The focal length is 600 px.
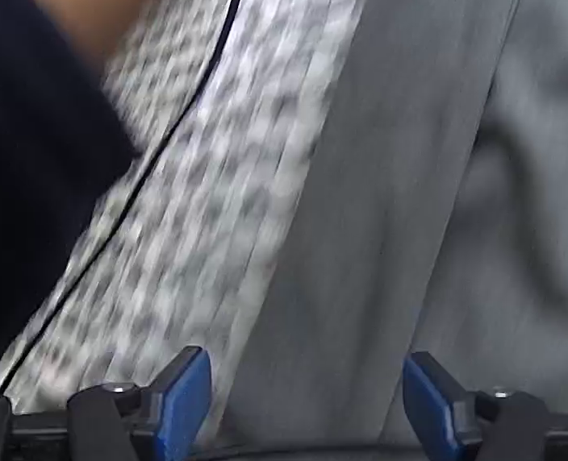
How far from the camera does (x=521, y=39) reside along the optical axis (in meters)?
0.189

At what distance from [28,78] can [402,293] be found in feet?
0.435

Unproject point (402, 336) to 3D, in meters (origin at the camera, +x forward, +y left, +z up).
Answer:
(0.186, -0.037, -0.034)

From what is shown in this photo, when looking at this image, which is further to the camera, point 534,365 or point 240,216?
point 240,216

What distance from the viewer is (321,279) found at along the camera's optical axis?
222mm

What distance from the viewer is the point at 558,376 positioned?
0.477 ft

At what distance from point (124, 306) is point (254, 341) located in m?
0.125

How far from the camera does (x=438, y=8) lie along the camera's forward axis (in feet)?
0.730

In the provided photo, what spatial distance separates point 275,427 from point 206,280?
89 mm

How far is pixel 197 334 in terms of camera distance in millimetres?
265

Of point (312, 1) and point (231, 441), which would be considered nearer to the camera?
point (231, 441)

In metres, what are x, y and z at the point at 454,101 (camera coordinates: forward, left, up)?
(0.200, -0.059, 0.045)

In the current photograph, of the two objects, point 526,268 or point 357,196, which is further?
point 357,196

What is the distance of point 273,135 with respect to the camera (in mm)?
286

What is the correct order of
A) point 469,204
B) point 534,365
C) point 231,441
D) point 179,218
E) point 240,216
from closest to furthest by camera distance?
point 534,365 < point 469,204 < point 231,441 < point 240,216 < point 179,218

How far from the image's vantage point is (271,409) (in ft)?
0.705

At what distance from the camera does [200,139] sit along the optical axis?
0.336m

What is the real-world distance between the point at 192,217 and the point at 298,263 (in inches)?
3.66

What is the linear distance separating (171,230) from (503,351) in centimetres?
20.5

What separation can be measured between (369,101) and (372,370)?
10.8cm

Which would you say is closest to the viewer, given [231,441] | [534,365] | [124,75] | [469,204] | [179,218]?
[534,365]

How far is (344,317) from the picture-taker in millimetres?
207

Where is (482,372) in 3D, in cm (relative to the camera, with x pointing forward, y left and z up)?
(16.4, -5.7, -4.2)
